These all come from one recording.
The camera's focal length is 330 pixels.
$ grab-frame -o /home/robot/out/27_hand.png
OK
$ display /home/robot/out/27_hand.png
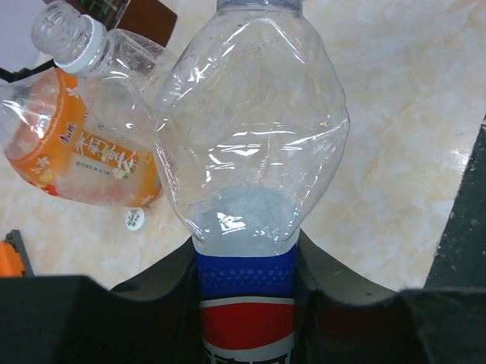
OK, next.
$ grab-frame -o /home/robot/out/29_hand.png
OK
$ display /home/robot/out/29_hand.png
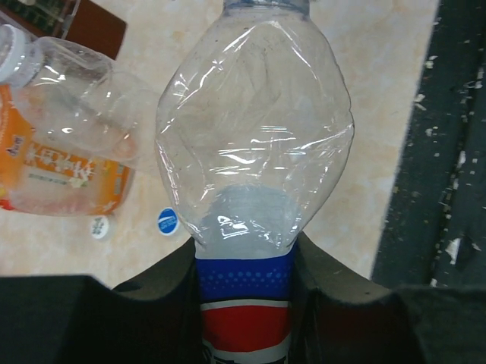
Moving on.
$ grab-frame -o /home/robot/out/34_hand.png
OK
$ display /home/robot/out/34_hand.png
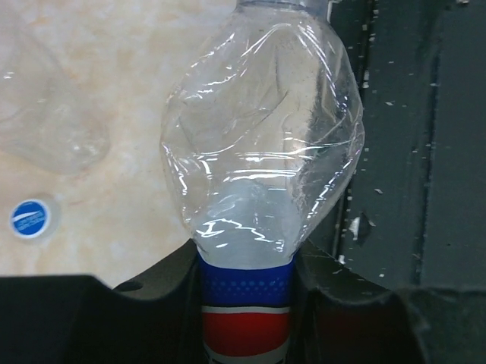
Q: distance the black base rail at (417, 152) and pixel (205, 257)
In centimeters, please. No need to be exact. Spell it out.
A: twenty-four centimetres
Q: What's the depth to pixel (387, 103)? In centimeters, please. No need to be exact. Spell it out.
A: twenty-eight centimetres
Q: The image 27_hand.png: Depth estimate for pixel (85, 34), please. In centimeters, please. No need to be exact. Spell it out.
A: sixteen centimetres
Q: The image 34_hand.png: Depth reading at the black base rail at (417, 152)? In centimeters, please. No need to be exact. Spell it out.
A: twenty-six centimetres
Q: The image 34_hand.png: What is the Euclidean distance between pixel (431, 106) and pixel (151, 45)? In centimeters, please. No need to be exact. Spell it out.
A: twenty-five centimetres
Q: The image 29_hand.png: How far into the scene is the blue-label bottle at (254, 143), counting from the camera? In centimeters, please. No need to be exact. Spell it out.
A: nine centimetres
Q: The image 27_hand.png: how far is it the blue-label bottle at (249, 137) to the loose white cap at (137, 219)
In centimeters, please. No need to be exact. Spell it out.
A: thirty-one centimetres
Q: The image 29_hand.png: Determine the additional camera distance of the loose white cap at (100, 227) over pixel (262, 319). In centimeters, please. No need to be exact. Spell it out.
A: twenty-eight centimetres
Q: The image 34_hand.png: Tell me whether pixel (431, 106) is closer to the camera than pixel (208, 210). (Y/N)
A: N
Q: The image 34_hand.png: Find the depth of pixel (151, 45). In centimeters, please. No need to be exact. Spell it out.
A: twenty-nine centimetres
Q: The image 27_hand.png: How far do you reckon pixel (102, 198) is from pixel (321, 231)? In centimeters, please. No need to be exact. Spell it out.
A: twenty-one centimetres
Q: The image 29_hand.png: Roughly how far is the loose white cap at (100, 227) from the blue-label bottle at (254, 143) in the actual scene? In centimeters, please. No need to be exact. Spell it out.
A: thirty-three centimetres
